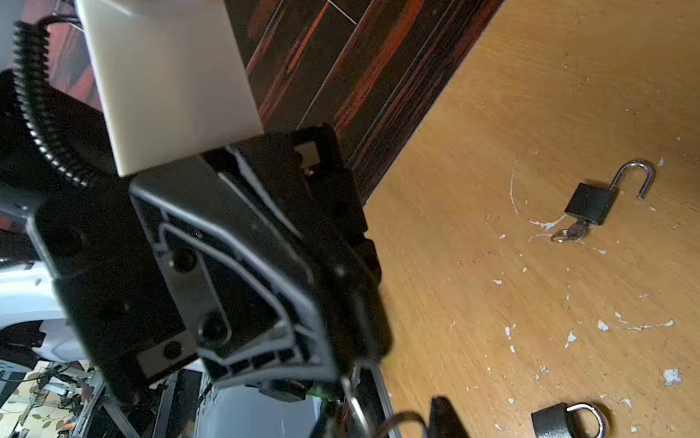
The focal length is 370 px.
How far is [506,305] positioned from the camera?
13.52 inches

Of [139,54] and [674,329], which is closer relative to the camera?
[139,54]

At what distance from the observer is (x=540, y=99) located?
40.1 centimetres

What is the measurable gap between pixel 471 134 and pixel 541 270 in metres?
0.218

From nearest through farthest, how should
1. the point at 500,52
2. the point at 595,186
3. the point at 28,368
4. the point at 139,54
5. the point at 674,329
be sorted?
the point at 139,54
the point at 674,329
the point at 595,186
the point at 28,368
the point at 500,52

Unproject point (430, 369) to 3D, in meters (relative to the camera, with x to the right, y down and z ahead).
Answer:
(0.089, 0.152, 0.395)

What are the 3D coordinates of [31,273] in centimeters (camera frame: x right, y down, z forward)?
(-22.3, 3.6, 28.2)

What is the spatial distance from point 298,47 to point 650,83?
470 millimetres

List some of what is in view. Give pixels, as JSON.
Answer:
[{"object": "small key", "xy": [355, 413]}]

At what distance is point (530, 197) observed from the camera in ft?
1.199

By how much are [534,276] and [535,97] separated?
0.670 ft

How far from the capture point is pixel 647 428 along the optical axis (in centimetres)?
22.4

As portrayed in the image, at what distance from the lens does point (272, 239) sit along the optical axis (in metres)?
0.077

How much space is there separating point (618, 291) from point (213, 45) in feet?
1.011

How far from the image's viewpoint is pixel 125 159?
4.53 inches

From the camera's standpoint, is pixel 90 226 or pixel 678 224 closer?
pixel 90 226

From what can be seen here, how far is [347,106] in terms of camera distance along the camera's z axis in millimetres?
646

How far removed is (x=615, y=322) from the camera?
261mm
